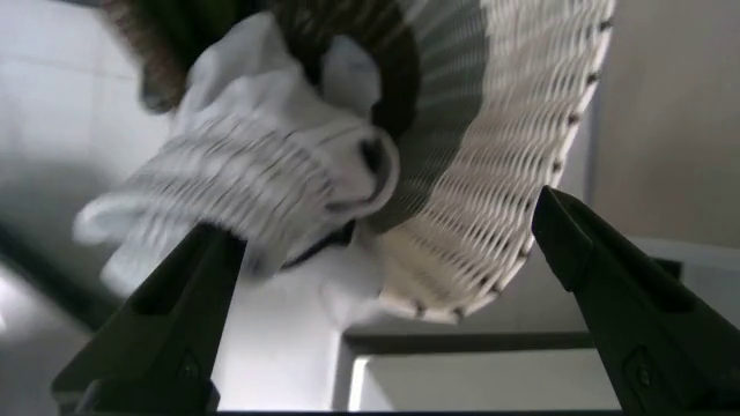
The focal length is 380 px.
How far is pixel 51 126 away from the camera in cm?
53.7

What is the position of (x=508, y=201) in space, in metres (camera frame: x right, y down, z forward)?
(0.112, -0.005, 0.298)

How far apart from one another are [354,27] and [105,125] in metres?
0.40

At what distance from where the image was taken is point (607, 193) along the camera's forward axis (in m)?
0.81

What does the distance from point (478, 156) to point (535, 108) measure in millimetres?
70

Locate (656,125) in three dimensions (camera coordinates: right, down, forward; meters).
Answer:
(0.573, -0.165, 0.734)

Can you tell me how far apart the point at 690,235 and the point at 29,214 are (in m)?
1.09

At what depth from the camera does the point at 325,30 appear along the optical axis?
60.1 centimetres

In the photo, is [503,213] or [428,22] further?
[428,22]

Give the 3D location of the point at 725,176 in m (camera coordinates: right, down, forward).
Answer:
(0.618, -0.056, 0.638)

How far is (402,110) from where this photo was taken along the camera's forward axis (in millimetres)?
545

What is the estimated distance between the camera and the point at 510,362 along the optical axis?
0.70 metres

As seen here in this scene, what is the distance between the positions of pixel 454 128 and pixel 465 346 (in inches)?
19.15

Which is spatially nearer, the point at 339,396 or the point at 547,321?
the point at 339,396

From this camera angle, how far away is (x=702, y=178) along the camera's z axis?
66.7 cm

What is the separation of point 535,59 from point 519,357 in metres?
0.59

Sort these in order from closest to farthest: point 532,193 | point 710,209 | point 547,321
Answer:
point 532,193 → point 710,209 → point 547,321

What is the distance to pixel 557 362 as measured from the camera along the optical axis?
0.74m

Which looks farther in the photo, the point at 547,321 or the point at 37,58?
the point at 547,321

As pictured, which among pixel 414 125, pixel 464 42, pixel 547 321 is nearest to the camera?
pixel 464 42

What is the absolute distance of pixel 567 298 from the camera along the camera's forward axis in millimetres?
882

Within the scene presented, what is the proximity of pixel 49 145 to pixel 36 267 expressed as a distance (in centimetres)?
18.2

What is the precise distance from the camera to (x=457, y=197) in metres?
0.36
